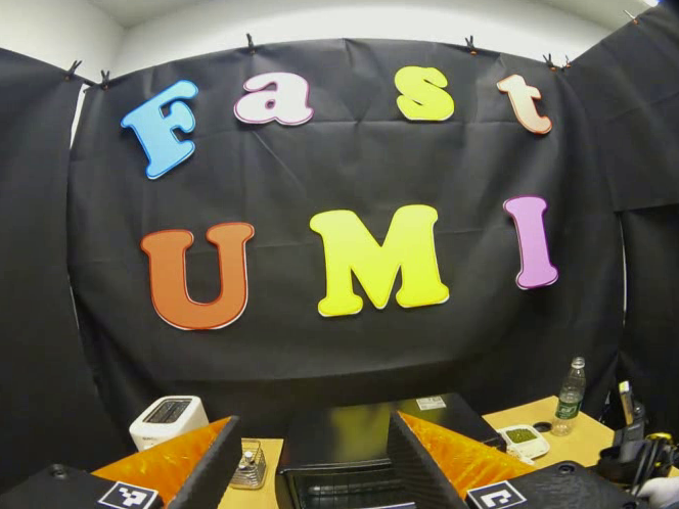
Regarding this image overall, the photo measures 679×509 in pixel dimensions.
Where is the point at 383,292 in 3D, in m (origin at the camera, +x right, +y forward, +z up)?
(0.101, 0.726, -0.097)

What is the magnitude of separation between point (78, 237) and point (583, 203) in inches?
54.18

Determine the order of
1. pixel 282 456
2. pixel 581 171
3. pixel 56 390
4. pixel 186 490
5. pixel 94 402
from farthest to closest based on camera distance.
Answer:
1. pixel 581 171
2. pixel 94 402
3. pixel 56 390
4. pixel 282 456
5. pixel 186 490

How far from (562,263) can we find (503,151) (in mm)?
376

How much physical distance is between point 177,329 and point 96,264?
0.931 feet

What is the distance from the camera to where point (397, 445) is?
0.12 m

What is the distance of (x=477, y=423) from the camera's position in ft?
1.22

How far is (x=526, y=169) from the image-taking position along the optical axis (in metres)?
0.77

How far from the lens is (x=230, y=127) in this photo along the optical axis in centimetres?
76.3

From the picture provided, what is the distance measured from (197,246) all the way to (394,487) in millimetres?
692

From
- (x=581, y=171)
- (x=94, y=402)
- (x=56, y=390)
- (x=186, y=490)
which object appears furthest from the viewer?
(x=581, y=171)

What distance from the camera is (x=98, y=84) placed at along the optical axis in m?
0.72

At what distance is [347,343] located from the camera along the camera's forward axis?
69.3 cm

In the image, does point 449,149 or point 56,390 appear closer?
point 56,390

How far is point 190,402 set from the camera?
552mm

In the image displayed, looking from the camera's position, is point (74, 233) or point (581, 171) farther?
point (581, 171)

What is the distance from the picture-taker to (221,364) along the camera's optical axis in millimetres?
661

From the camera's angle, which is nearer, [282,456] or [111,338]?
[282,456]

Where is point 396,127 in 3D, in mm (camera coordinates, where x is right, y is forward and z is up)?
(151, 788, 379)

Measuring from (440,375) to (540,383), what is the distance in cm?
35.3

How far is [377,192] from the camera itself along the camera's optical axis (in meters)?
0.78

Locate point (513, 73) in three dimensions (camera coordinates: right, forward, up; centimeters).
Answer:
(56.4, 77.9, 67.0)

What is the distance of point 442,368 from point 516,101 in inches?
34.75
